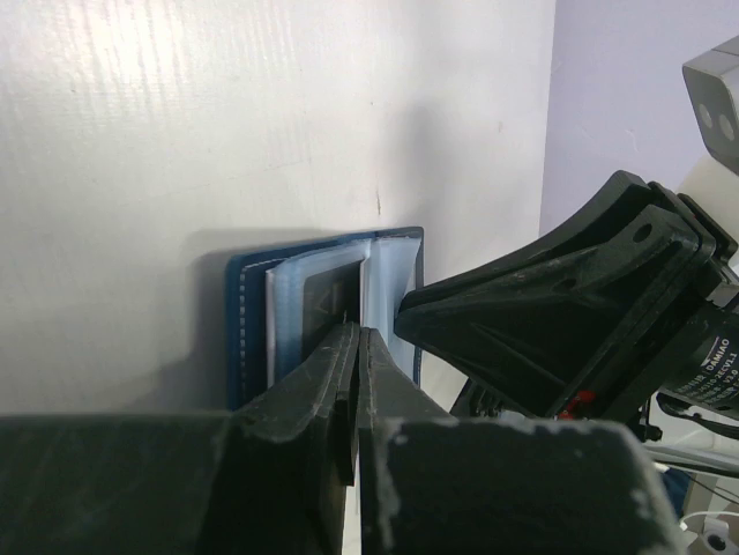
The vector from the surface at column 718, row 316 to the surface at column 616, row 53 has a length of 59 cm.
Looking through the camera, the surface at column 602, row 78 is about 62 cm away.
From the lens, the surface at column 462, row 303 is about 20 cm away.
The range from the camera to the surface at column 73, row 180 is 9 cm.
